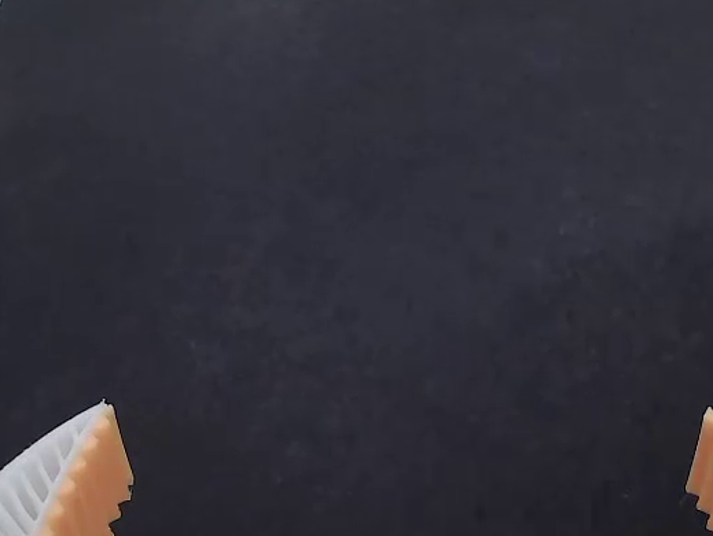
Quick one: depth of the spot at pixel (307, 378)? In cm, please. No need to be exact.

About 33 centimetres.

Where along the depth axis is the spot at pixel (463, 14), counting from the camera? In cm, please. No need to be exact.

About 45 centimetres.

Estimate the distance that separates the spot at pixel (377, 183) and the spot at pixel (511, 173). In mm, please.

About 69 millimetres.

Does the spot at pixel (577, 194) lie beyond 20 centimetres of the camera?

Yes.

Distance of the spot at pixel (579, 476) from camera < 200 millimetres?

No.

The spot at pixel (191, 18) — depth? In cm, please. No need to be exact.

About 52 centimetres.

